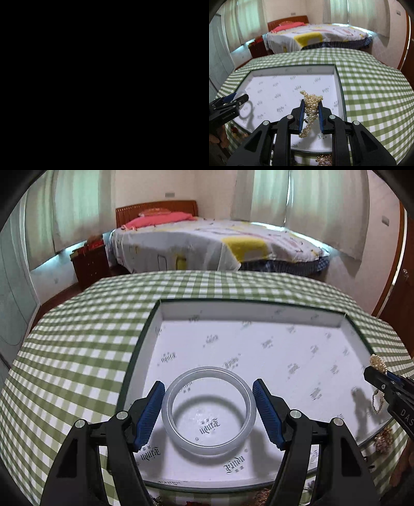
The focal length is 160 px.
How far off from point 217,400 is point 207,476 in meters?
0.074

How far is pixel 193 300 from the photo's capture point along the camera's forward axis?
0.697ft

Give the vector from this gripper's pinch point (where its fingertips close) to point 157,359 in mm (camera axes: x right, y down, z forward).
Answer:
(-61, -15, 49)

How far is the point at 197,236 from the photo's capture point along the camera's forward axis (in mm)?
464

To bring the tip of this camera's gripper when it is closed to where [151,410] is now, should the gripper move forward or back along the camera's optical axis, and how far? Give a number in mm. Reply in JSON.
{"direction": "back", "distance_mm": 47}

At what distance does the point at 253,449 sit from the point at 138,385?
125mm

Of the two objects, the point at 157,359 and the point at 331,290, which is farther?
the point at 331,290

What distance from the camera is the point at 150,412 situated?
83 millimetres

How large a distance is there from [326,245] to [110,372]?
178.1 cm

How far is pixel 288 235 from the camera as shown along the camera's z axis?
1.008 m

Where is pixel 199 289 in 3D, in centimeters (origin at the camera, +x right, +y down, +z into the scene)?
(-2.0, -10.7, 30.3)

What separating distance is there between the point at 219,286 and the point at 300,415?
0.290 meters

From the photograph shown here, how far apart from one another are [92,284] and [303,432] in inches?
86.23

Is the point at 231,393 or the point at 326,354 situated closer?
the point at 231,393

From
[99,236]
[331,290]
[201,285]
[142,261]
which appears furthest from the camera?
[99,236]

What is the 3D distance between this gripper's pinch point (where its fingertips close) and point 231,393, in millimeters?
35

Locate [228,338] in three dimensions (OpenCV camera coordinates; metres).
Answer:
(0.025, -0.005, 0.205)

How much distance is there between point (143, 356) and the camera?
6.30 inches

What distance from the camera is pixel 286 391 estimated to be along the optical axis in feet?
0.498

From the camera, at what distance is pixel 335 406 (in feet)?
0.435

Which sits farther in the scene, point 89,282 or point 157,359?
point 89,282

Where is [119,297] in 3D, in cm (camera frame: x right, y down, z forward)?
(-18.7, -9.5, 28.5)

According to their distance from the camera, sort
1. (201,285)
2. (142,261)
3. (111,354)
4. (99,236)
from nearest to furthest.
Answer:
(111,354)
(201,285)
(142,261)
(99,236)

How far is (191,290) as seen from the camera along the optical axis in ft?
0.977

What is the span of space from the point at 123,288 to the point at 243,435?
36.4 centimetres

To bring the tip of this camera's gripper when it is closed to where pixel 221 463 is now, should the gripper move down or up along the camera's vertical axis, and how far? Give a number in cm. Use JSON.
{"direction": "down", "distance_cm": 6.6}

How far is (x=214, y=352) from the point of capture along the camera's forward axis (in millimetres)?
188
